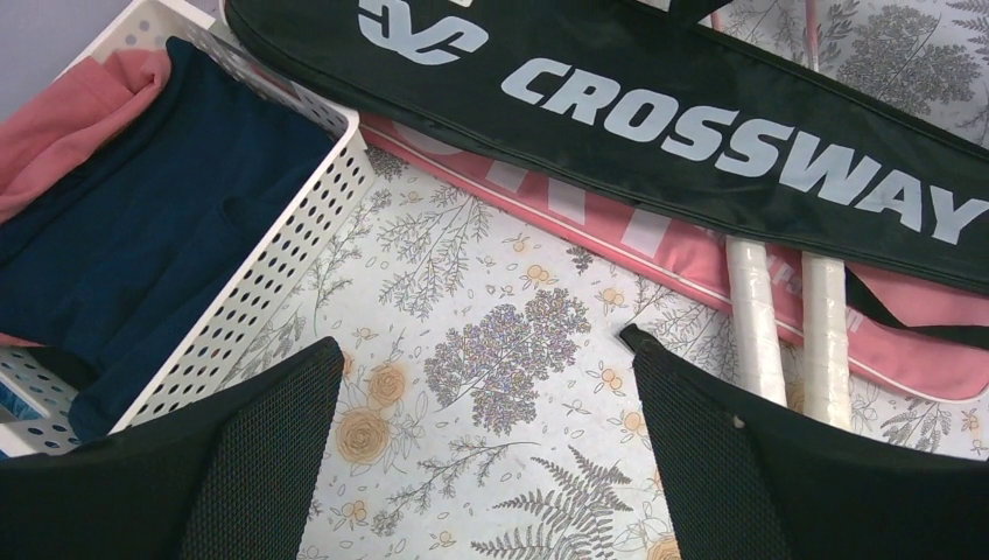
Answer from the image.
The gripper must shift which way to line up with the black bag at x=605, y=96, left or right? right
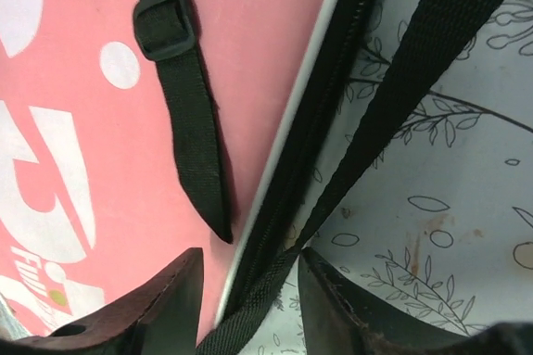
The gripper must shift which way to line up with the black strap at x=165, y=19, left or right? left
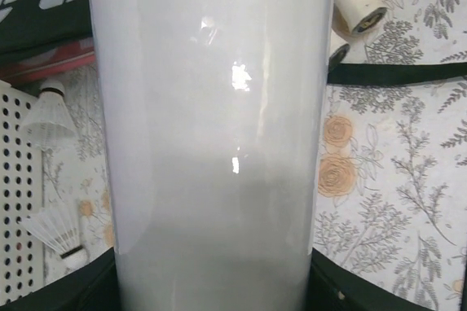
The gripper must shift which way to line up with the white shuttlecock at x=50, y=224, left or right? left
